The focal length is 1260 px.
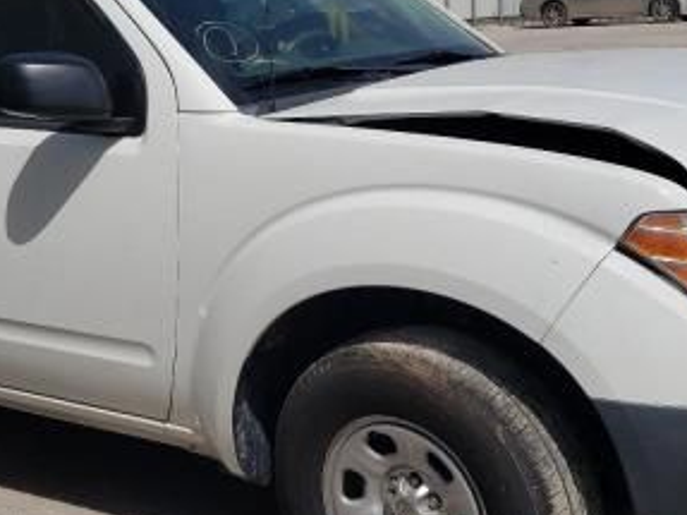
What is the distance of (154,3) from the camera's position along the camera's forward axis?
11.6 ft

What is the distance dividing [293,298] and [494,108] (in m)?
0.67

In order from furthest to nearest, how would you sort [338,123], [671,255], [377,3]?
[377,3]
[338,123]
[671,255]

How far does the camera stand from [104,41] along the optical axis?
355cm

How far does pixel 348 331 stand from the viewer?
332cm

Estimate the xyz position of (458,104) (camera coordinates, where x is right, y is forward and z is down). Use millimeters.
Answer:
(277, 3140, -376)

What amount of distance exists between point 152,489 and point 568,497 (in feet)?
6.27

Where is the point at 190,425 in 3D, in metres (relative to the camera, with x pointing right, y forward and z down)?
(-0.43, 3.50, 0.47)

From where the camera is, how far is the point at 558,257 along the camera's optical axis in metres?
2.82

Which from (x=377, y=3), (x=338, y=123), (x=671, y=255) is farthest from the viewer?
(x=377, y=3)

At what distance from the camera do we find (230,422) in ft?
11.1

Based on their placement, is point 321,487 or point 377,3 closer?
point 321,487

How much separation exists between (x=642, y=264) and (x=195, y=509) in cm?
203

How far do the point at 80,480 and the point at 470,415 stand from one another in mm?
2028

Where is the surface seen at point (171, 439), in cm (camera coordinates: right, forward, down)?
(-50, 360, 52)

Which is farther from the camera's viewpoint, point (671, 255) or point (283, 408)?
point (283, 408)

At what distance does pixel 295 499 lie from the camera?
331 cm

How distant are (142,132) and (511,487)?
4.43 ft

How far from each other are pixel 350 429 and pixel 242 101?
0.92m

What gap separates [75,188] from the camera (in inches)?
138

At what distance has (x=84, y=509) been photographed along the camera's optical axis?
4218mm

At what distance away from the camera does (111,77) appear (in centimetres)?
351
